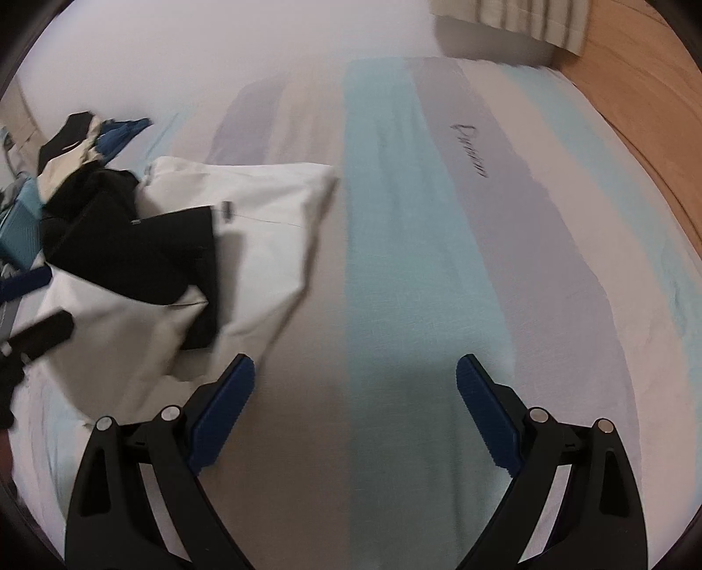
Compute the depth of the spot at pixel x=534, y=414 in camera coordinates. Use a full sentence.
The scene depth at the spot at pixel x=534, y=414 is 6.7 centimeters.
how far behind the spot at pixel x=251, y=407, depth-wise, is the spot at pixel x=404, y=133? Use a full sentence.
The depth of the spot at pixel x=404, y=133 exceeds that of the spot at pixel x=251, y=407 by 17.6 centimeters.
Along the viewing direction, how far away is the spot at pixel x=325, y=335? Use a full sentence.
The distance between the camera and the spot at pixel x=325, y=335 comes out to 22.8 centimeters.
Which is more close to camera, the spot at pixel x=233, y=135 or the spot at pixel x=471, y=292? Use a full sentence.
Comparing the spot at pixel x=233, y=135 and the spot at pixel x=471, y=292, the smaller distance from the camera belongs to the spot at pixel x=471, y=292.
